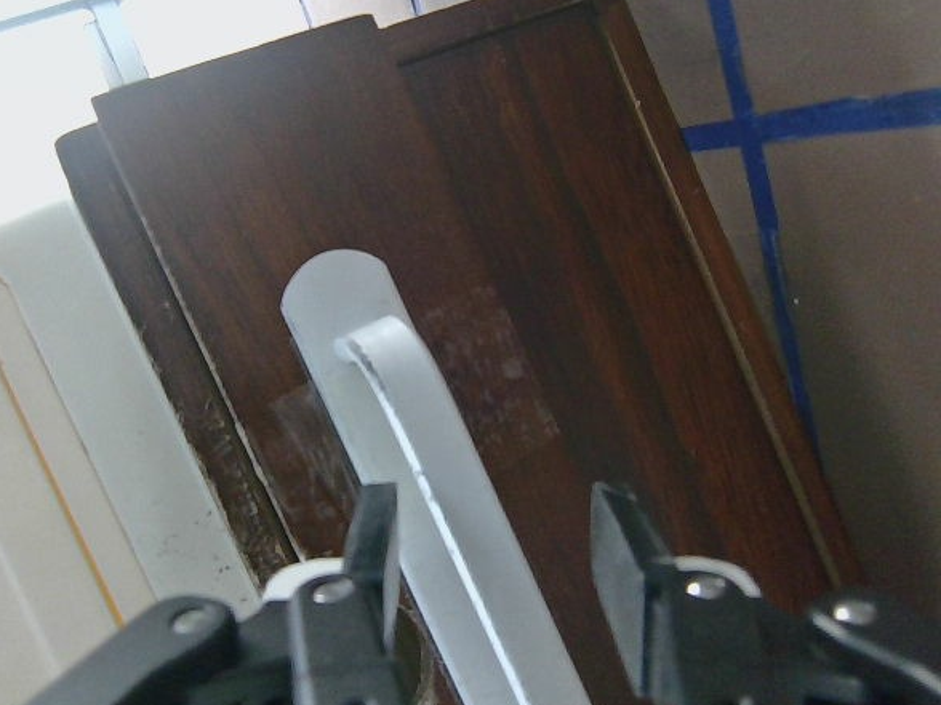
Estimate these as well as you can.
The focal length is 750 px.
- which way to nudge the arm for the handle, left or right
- Left.
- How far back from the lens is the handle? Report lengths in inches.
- 6.1 inches.
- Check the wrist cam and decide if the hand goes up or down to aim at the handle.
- Up.
